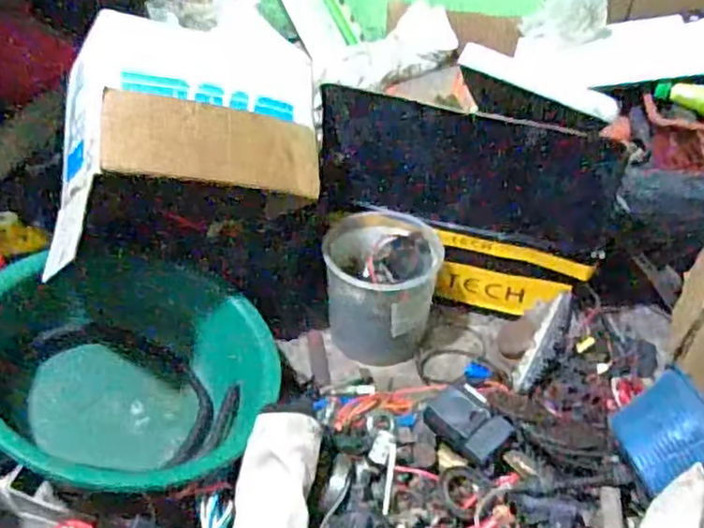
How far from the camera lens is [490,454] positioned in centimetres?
81.4

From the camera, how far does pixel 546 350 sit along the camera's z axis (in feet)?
3.125

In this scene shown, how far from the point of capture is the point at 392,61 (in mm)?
1106

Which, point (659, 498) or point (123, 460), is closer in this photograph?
point (659, 498)

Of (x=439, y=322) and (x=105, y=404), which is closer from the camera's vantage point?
(x=105, y=404)

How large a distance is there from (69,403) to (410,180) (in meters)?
0.542

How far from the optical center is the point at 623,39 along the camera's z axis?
105.6 centimetres

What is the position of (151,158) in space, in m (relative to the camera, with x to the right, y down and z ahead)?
(-0.215, -0.113, 0.723)

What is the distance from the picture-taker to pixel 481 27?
3.679 ft

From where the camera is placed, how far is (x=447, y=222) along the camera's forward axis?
992 millimetres

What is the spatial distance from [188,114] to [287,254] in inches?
11.29

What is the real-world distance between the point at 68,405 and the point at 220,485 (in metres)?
0.230

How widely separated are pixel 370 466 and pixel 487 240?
1.246 feet

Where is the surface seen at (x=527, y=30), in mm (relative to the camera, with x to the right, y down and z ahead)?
(288, -383, 1106)

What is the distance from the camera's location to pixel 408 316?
0.981 metres

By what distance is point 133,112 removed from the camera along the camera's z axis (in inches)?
28.65

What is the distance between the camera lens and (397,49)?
1.138 metres

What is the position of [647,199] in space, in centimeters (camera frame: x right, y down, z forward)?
(44.9, -9.7, 102.6)

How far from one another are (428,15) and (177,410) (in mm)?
745

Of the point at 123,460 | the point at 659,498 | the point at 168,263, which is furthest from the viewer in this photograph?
the point at 168,263

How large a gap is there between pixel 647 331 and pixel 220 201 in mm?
676

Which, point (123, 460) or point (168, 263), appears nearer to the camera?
point (123, 460)

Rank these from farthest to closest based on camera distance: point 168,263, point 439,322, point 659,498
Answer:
point 439,322
point 168,263
point 659,498
